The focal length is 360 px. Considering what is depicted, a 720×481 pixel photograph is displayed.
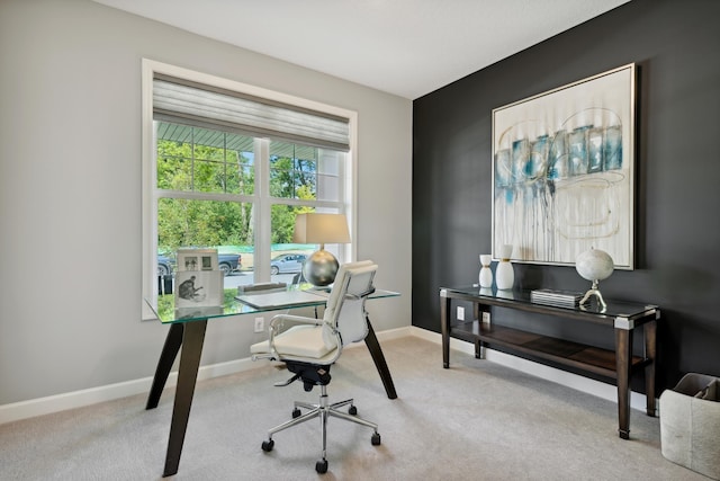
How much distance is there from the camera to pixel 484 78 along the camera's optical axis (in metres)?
3.32

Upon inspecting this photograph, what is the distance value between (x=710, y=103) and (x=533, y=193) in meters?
1.11

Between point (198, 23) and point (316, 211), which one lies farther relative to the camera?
point (316, 211)

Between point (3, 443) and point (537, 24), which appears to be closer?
point (3, 443)

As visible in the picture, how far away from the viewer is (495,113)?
3199mm

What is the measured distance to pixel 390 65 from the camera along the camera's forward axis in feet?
10.8

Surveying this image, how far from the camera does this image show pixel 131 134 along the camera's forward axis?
2.52 meters

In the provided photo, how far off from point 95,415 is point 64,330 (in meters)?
0.57

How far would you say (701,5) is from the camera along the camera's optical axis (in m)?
2.09

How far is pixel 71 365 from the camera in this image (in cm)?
235

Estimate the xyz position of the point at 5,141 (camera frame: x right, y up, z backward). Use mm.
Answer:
(-2101, 586, -2135)

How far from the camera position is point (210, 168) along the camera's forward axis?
295 centimetres

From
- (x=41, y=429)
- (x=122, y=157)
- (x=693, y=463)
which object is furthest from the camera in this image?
(x=122, y=157)

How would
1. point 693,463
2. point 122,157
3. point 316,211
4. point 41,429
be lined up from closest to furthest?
point 693,463 < point 41,429 < point 122,157 < point 316,211

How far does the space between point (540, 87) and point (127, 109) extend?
3109 millimetres

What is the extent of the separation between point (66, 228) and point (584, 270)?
132 inches

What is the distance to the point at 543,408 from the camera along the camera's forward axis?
2.35m

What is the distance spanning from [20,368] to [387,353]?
2664 mm

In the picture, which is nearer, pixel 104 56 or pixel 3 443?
pixel 3 443

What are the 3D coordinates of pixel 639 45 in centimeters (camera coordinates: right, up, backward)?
(182, 127, -235)

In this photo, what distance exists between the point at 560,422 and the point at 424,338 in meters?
1.82

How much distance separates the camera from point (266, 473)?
1.70 meters

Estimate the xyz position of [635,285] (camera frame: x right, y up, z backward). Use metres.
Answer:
(1.82, -0.30, -2.38)
